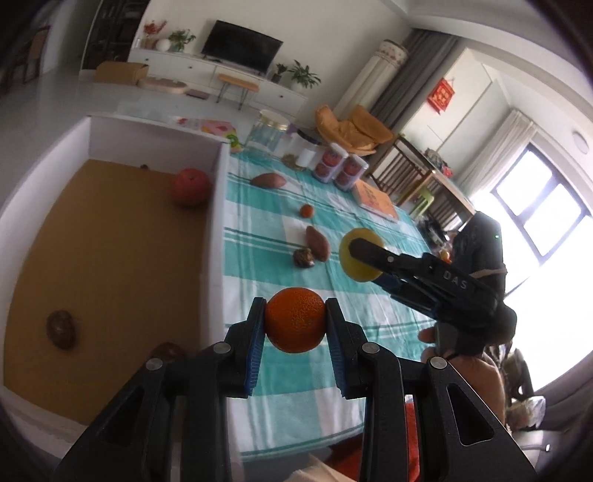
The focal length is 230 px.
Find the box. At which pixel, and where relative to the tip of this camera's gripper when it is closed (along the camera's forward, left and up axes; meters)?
(217, 230), offset (0.114, 0.084, 0.052)

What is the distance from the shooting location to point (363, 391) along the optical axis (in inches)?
2.50

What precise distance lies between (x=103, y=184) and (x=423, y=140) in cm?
306.9

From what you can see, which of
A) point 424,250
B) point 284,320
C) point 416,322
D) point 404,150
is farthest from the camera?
point 404,150

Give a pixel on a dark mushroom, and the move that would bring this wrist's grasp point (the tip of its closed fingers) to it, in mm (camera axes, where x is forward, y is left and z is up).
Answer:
[304, 258], offset (268, -20, 12)

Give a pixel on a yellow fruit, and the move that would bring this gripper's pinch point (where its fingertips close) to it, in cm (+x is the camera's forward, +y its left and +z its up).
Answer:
(353, 263), offset (7.9, -5.7, 1.8)

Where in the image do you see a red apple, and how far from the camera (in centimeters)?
(191, 186), 32.9 centimeters

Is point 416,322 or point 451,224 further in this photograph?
point 451,224

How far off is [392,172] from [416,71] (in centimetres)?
135.6

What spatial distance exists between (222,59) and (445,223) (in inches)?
144.42

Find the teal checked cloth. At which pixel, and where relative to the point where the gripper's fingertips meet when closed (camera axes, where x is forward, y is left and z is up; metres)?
(259, 222), offset (0.308, 0.066, 0.080)

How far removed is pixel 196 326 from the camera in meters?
0.255

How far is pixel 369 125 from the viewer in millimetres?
2185

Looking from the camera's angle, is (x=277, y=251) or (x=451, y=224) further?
(x=451, y=224)

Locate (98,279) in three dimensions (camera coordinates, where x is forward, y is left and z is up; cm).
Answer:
(21.1, 24.8, -4.2)

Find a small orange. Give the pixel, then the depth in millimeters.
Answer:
(307, 210), 509 millimeters

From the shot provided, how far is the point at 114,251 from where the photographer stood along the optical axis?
0.245 m

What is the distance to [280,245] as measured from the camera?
0.428 m

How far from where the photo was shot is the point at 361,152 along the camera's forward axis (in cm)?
187.2

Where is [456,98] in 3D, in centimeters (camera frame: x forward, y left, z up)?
(184.0, -201.3, 181.8)

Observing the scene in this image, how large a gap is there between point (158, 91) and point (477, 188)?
13.877ft

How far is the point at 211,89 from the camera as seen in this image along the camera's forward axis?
6.806 feet

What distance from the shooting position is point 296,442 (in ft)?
0.700
